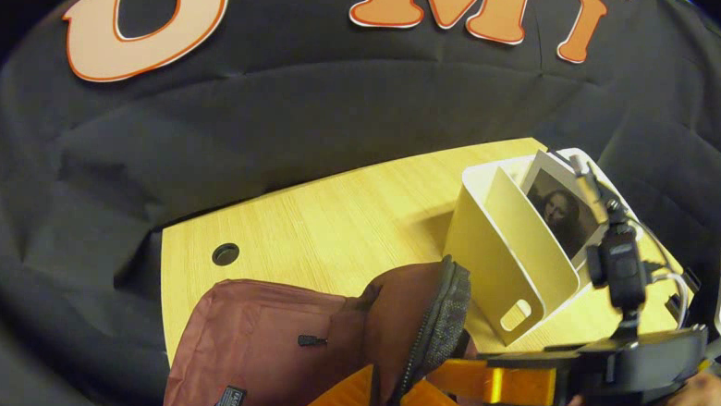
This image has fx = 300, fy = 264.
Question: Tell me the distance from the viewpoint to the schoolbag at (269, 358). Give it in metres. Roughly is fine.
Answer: approx. 0.30 metres

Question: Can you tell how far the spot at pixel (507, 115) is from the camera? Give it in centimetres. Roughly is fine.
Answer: approx. 69 centimetres

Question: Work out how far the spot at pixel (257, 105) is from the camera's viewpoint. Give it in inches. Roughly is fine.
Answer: approx. 18 inches

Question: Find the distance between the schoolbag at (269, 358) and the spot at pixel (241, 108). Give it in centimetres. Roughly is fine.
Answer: approx. 43 centimetres

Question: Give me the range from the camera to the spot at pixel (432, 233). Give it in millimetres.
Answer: approx. 577 millimetres

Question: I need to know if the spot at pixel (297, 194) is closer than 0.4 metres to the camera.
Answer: no

